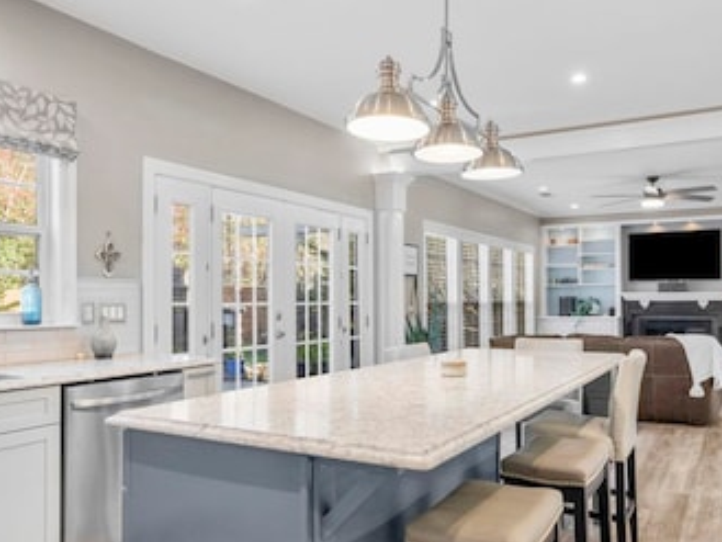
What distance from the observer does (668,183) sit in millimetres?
7732

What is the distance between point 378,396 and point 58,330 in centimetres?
225

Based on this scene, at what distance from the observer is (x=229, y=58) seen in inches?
164

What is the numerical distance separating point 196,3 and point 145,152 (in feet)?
3.17

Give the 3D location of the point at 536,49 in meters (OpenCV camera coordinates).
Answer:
(1.06, -1.32, 3.84)

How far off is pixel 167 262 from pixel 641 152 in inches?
167

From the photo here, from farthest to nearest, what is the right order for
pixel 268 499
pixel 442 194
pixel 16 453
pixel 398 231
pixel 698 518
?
pixel 442 194, pixel 398 231, pixel 698 518, pixel 16 453, pixel 268 499

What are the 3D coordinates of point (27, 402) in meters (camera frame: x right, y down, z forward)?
(-1.34, 0.54, 2.81)

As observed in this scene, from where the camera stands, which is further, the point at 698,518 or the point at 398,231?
the point at 398,231

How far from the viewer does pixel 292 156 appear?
5151 millimetres

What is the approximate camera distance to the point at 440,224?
7.18m

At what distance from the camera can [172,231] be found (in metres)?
4.16

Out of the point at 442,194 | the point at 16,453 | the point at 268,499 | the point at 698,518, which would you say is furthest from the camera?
the point at 442,194

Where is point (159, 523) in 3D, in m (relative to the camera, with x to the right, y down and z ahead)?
(-0.50, 0.64, 1.71)

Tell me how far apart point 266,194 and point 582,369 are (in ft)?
9.69

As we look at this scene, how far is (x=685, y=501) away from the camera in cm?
366

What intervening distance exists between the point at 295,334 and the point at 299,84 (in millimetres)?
1844

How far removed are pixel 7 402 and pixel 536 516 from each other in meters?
2.15

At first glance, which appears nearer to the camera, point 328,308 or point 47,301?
point 47,301

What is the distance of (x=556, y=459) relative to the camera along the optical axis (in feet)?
7.19

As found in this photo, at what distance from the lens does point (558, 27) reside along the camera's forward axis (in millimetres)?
3542

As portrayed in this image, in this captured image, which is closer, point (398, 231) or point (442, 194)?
point (398, 231)

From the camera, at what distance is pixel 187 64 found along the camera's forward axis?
4272mm
